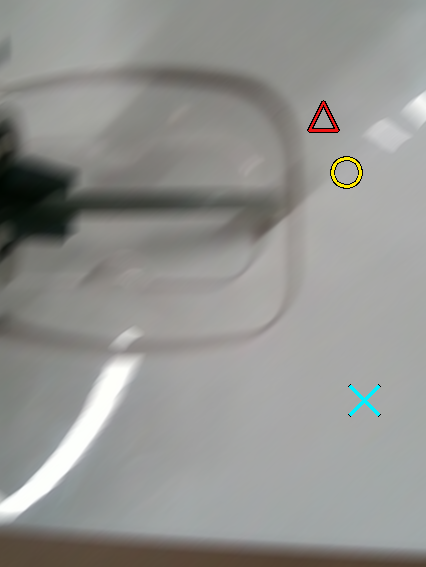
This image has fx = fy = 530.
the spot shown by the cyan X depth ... 0.17m
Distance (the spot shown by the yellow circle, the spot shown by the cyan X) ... 0.07m
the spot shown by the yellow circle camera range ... 0.16m
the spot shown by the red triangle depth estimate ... 0.16m
